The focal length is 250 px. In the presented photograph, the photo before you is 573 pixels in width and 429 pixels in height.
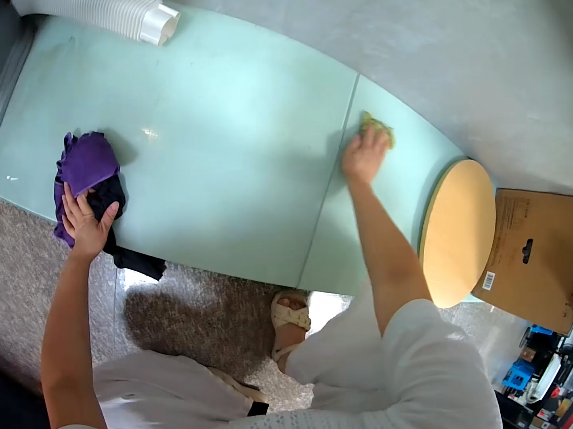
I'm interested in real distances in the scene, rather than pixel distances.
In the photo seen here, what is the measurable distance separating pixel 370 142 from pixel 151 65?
457 mm

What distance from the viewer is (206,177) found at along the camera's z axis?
16.75 inches

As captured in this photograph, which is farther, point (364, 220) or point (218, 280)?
point (218, 280)

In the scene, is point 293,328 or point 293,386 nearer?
point 293,328

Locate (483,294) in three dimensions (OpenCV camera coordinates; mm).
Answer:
(737, 300, 677)

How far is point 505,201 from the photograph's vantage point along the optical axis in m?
0.67

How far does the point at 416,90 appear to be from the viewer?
1.514 feet

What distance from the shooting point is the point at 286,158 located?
46.1 cm

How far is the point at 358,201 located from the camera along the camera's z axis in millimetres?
421

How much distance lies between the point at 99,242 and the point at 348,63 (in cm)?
59.0

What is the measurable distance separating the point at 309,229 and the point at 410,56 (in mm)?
402

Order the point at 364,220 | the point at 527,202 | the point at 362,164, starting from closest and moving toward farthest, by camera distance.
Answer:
the point at 364,220 → the point at 362,164 → the point at 527,202

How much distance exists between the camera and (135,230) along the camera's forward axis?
398mm

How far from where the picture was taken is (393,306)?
0.29 m

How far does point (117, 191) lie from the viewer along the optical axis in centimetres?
35.1

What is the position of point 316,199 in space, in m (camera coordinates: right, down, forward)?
(0.060, -0.030, 0.486)

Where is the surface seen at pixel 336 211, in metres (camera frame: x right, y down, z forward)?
(0.100, -0.007, 0.496)

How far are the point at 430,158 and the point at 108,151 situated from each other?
2.363ft

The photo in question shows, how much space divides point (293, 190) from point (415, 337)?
339 millimetres

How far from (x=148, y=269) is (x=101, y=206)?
0.590 feet

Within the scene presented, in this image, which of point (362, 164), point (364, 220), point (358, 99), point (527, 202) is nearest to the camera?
point (364, 220)

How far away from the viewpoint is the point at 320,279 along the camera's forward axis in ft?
1.63

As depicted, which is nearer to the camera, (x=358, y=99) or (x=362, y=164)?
(x=362, y=164)
